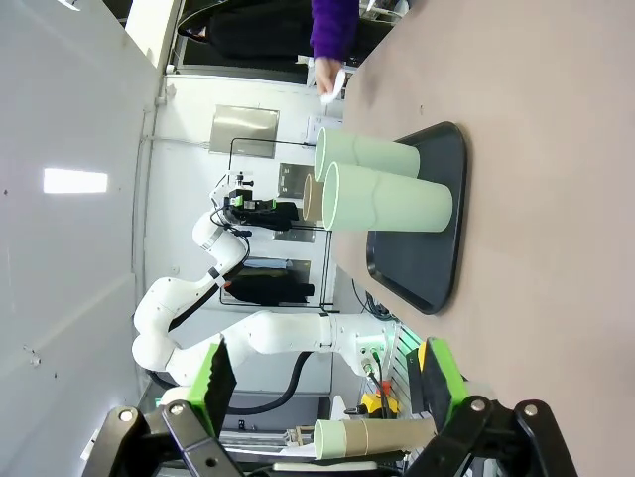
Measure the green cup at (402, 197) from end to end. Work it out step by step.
Physical size ≈ 17.2 cm
Opposite edges: (323, 196), (451, 198)
Size in the image = √((451 − 323)² + (198 − 196)²) = 128 px
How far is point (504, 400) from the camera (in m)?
0.307
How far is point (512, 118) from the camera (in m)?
0.327
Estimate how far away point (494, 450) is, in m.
0.087
